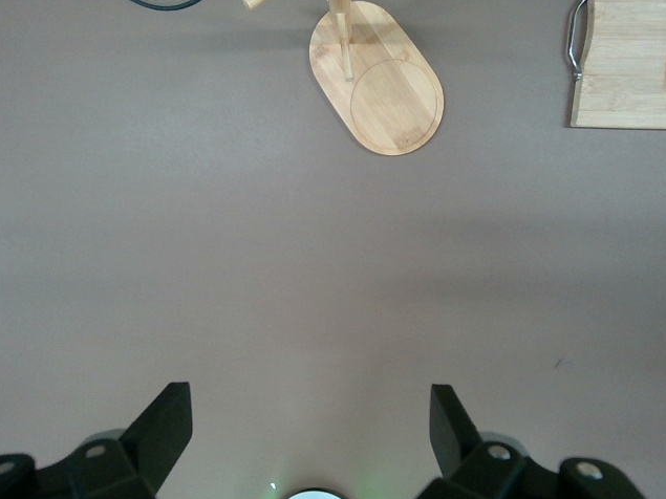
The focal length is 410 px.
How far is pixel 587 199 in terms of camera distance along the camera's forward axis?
1.925ft

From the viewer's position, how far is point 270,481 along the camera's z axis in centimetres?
70.3

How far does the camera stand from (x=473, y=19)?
1.795ft

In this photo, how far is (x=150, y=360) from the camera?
665mm

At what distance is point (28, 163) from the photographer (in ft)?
2.00

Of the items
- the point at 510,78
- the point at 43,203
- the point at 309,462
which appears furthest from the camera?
the point at 309,462

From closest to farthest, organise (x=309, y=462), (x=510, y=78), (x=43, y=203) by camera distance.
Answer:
(x=510, y=78) < (x=43, y=203) < (x=309, y=462)

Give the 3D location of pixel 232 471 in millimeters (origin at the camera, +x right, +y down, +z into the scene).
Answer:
(-176, 387, 702)

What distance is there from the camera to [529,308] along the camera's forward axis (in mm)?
622

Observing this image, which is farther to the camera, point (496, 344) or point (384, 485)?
point (384, 485)

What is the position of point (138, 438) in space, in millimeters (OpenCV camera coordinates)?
(-55, 54, 115)

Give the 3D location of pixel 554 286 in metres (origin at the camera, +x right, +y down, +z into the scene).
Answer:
(0.337, 0.057, 0.614)

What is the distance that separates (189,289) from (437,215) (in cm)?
39.9

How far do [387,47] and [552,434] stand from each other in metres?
0.66

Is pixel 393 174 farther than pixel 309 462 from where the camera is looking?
No

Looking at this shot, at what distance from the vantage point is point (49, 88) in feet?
1.93

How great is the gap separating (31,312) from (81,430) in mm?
221

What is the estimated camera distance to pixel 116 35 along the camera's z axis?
570mm

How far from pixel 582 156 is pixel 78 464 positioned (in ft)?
2.17

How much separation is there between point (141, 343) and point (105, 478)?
63.3 centimetres

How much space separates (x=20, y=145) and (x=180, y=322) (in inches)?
13.92

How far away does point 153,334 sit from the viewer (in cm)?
65.6

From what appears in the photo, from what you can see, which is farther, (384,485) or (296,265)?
(384,485)
